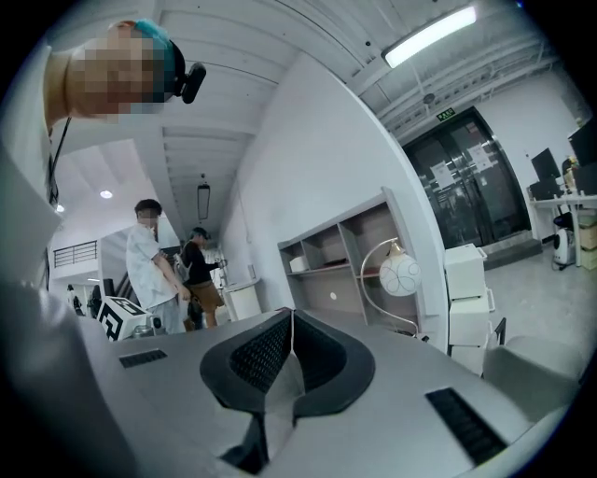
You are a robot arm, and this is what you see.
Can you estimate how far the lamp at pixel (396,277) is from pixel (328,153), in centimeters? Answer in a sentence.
Going straight from pixel (328,153) to the lamp at pixel (396,277) covers 81.6 cm.
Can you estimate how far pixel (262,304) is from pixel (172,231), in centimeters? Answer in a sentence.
Going straight from pixel (172,231) to pixel (262,304) covers 371.6 cm.
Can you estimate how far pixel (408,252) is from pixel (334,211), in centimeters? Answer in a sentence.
Going straight from pixel (334,211) to pixel (408,252) covers 50.0 cm.
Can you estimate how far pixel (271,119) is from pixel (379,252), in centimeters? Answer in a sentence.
Going straight from pixel (379,252) to pixel (271,119) covers 168.5 cm.
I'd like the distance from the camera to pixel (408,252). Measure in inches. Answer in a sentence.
Pixel (408,252) has a depth from the camera of 18.0 in.
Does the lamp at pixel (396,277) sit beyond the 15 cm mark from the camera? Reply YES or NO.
YES
